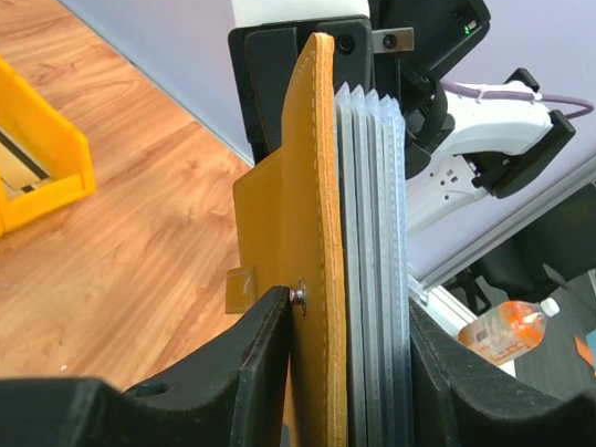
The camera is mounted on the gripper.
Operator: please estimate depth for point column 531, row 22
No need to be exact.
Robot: 0.69m
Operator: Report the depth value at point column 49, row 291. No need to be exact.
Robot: 0.53m
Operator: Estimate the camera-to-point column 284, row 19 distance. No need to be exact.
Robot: 0.20m
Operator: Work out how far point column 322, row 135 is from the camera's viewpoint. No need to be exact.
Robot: 0.10m
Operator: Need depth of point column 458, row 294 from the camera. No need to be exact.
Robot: 2.65m
